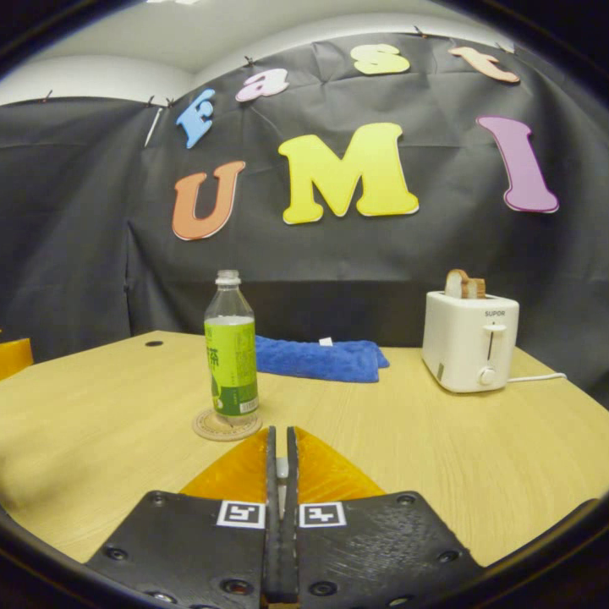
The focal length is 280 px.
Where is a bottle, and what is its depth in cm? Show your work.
Pixel: (228, 315)
Endpoints: (207, 348), (254, 346)
Size in pixels = √((254 - 207)² + (348 - 346)²) = 47 px
Actual size ≈ 5.2 cm
Depth = focal length · actual size / size in pixels = 280 · 5.2 / 47 = 31.0 cm
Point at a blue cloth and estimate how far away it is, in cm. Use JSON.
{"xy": [348, 362], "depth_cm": 54.3}
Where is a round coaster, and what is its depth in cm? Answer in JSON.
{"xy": [213, 430], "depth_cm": 31.6}
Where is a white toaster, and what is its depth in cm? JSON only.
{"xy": [469, 332], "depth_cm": 34.9}
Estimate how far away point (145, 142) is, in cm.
110.6
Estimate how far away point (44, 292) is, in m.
0.837
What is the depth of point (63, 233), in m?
0.887
